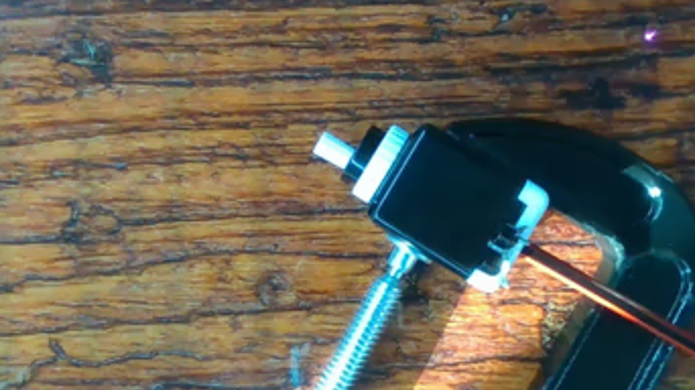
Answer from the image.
* **point <675, 78> observed depth:** 42.7cm.
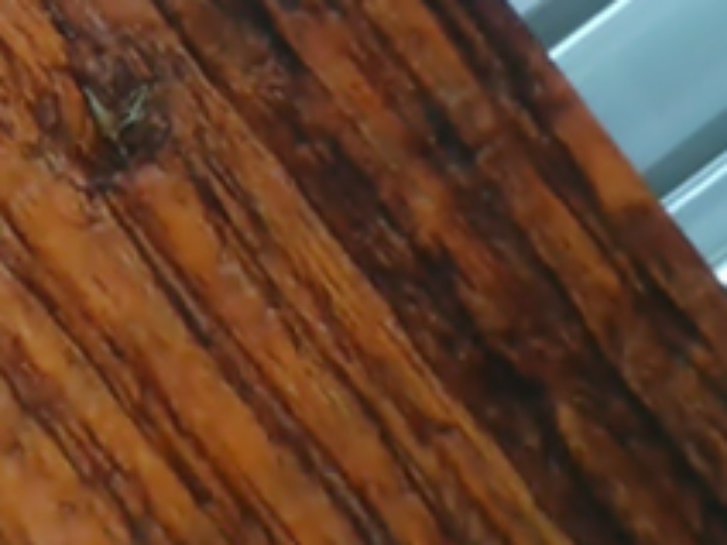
* **point <447, 224> observed depth:** 31.6cm.
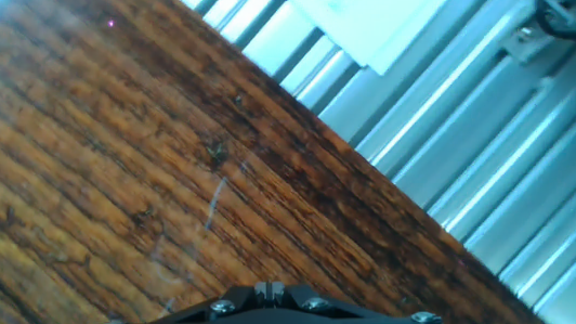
* **point <520, 207> observed depth:** 40.0cm.
